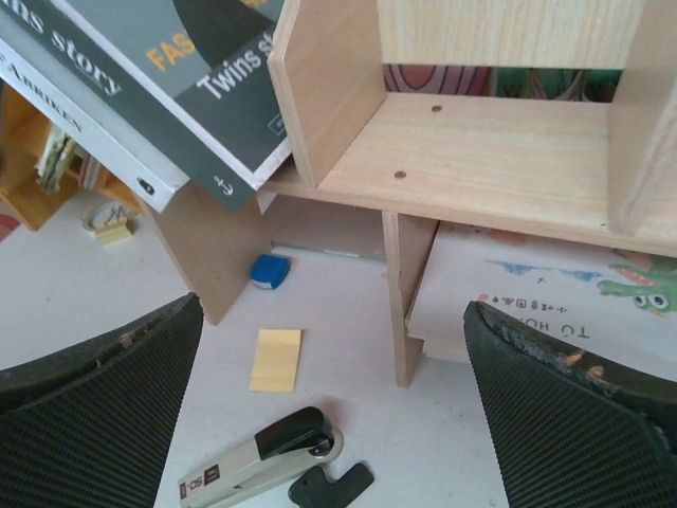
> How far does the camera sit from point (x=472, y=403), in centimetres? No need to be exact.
42 cm
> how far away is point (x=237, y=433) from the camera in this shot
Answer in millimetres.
431 mm
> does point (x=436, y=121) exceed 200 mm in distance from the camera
yes
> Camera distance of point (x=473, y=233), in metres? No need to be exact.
0.39 m
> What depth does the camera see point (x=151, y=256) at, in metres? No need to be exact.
0.65 m
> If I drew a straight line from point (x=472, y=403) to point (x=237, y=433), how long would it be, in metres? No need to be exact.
0.24 m
